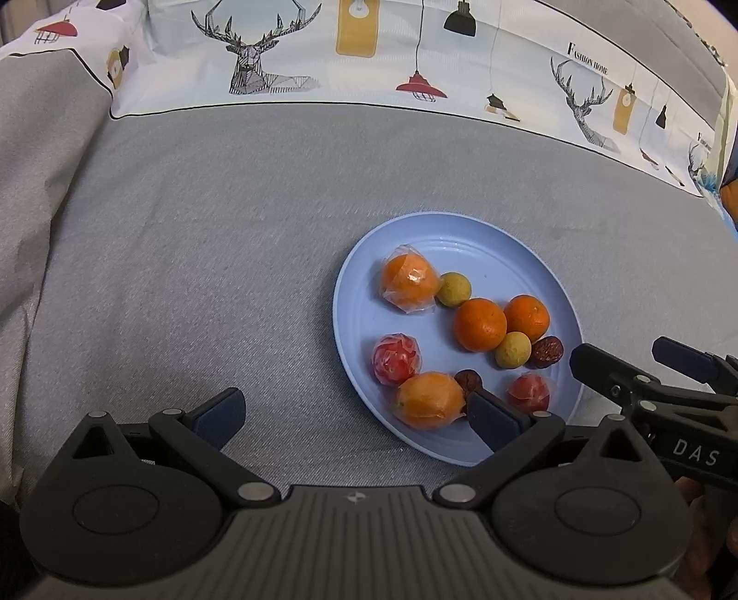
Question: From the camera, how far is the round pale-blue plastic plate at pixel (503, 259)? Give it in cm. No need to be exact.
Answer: 29 centimeters

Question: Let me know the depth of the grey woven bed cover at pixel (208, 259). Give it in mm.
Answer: 246 millimeters

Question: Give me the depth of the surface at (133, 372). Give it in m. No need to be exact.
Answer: 0.19 meters

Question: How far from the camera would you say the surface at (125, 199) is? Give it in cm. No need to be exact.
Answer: 26 centimeters

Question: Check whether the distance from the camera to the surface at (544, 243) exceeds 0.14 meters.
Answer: Yes

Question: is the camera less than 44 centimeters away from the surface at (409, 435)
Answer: Yes

